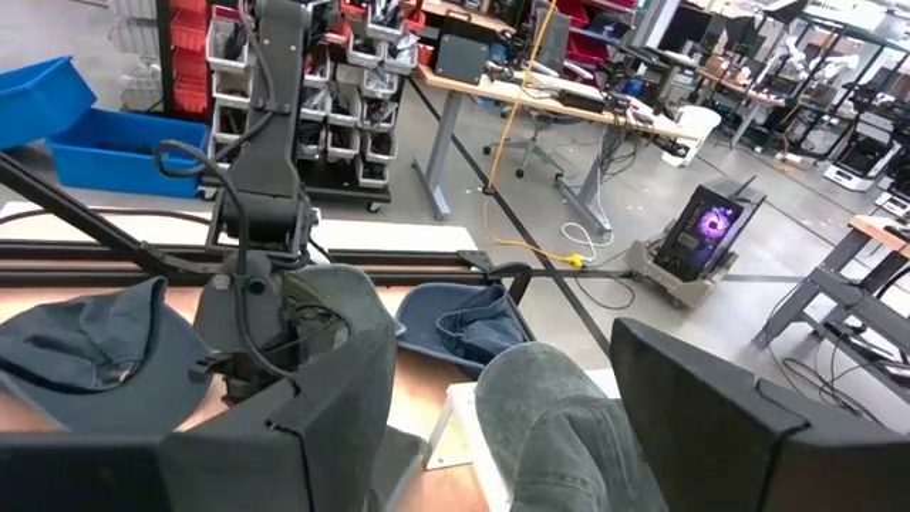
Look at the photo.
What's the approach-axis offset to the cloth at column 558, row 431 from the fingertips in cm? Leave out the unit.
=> 21.2
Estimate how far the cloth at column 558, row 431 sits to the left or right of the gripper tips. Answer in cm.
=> right by 7.4
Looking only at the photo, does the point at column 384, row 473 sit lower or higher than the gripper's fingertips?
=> lower
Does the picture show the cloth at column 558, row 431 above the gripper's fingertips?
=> no
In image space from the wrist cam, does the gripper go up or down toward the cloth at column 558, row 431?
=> down
